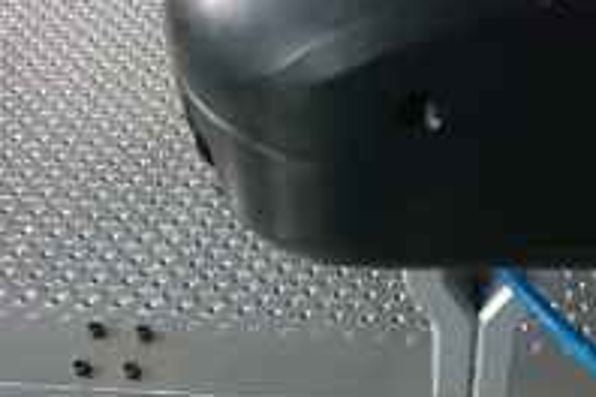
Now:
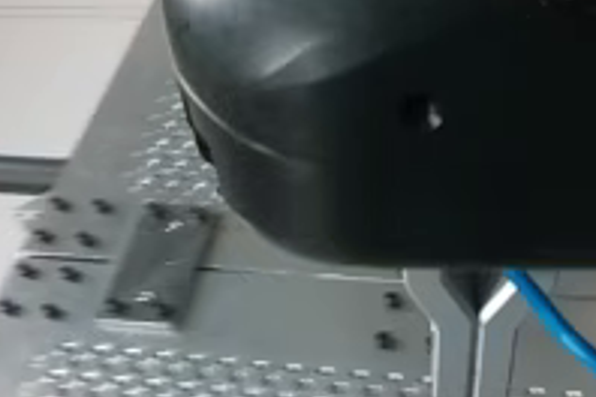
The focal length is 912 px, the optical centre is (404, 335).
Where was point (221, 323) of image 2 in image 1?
out of view
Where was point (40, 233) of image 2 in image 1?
out of view
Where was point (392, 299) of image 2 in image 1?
out of view
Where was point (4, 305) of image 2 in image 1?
out of view
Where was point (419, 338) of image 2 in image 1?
out of view
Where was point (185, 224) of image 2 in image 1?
out of view
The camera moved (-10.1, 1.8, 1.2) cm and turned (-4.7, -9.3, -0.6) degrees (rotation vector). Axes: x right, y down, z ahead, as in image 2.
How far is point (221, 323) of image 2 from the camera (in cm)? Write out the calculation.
Match in image 1: out of view, so can't triangulate
Depth ≈ 55.3 cm
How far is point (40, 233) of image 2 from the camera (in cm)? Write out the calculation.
Match in image 1: out of view, so can't triangulate
Depth ≈ 61.2 cm
